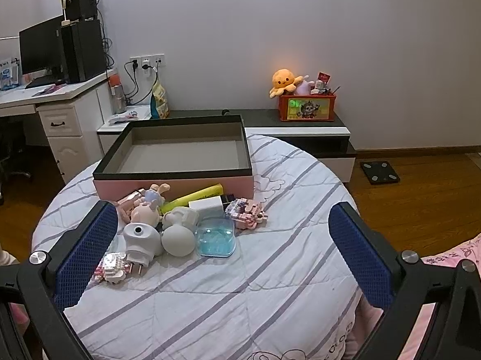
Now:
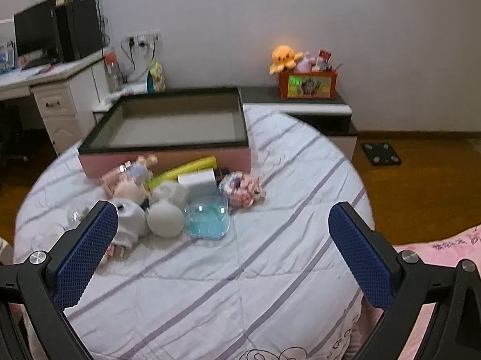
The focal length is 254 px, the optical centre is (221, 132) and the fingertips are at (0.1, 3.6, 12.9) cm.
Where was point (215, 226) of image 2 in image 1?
[223, 246]
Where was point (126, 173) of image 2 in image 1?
[142, 199]
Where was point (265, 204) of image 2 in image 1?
[267, 226]
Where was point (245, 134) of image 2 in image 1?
[249, 161]
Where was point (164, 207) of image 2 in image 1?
[177, 230]
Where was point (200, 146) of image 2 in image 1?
[207, 173]
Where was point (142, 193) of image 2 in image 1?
[157, 217]
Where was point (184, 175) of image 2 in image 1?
[194, 201]
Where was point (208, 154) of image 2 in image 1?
[215, 182]
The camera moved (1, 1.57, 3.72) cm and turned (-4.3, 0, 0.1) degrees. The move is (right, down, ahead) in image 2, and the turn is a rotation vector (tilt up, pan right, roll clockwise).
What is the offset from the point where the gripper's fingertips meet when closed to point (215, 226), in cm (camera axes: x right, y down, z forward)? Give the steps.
Match in image 1: (223, 246)
Lens distortion: small
With the camera's turn undone = (223, 246) rotated by (4.3, 0, -0.1) degrees = (223, 224)
Shift in x = 223 - 215 = 8 px, too small to triangulate
Depth by eye ~ 29.0 cm
Right of the camera ~ -0.7 cm
Down from the camera ~ 11.3 cm
From the fingertips = (right, down, depth) - fingertips = (-0.7, 11.3, 29.0) - (0.1, 3.6, 12.9) = (-0.8, 7.7, 16.1) cm
Between the fingers? no
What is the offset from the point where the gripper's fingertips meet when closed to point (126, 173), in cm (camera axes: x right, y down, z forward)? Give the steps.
Match in image 1: (142, 199)
Lens distortion: small
With the camera's turn undone = (142, 199) rotated by (4.3, 0, -0.1) degrees = (143, 179)
Shift in x = 143 - 126 = 17 px
Pixels from centre = 143 - 221 = -78 px
Depth = (focal length * move right - pixels from centre * move ahead) / shift = (254 * 1 - (-78) * 3.72) / 17 = (254 - (-290.16)) / 17 = 544.16 / 17 = 32.0 cm
Right of the camera ~ -12.7 cm
Down from the camera ~ 5.4 cm
From the fingertips = (right, down, depth) - fingertips = (-12.7, 5.4, 32.0) - (0.1, 3.6, 12.9) = (-12.8, 1.8, 19.1) cm
Between the fingers? no
